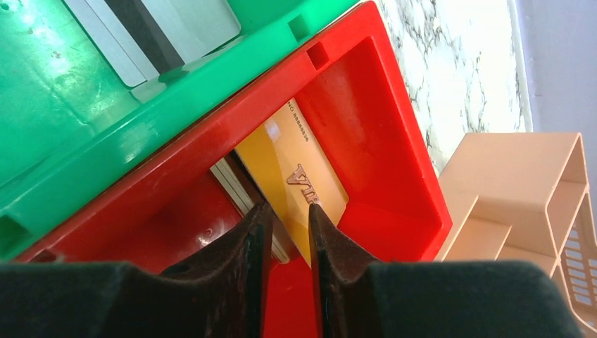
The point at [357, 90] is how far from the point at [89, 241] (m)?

0.106 metres

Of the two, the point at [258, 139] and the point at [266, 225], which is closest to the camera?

The point at [266, 225]

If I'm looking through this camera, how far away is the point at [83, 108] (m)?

0.125 metres

